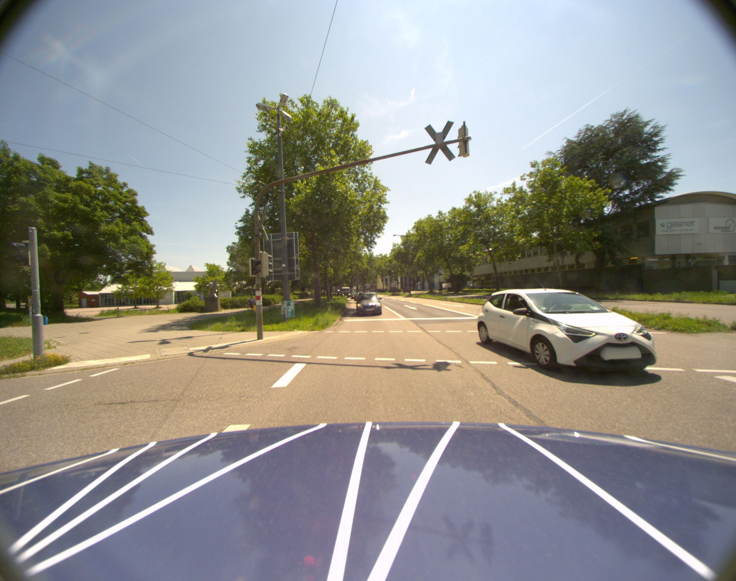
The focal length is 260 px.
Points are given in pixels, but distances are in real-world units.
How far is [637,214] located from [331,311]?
30678 millimetres

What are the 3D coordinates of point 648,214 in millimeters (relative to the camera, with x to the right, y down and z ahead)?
(27582, -7776, 25558)

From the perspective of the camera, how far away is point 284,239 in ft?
45.0

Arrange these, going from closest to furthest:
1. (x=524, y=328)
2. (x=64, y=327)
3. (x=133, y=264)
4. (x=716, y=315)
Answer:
(x=524, y=328) < (x=716, y=315) < (x=64, y=327) < (x=133, y=264)

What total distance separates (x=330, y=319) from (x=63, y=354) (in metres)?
9.69

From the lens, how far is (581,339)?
15.7ft

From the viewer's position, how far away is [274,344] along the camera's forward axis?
8.65 m

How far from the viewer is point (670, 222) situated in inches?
981

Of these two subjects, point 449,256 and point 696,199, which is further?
point 449,256

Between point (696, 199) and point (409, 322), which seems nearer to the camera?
point (409, 322)

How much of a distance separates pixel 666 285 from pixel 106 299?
11128 cm

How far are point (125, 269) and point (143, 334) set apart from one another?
2021cm

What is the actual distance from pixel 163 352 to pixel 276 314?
1153 cm

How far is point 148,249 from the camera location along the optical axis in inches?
929

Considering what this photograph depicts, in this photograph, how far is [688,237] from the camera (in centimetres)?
2494

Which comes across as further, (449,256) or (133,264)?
(449,256)

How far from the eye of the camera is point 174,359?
7.05 m

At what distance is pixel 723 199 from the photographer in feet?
83.9

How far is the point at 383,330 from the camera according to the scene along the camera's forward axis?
1115cm

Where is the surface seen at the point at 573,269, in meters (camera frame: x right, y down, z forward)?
(27.69, -3.18, 35.02)

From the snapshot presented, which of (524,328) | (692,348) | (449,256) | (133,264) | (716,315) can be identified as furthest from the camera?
(449,256)

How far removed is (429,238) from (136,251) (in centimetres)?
4168

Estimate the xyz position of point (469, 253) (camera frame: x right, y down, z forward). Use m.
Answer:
(17.92, -7.11, 46.47)
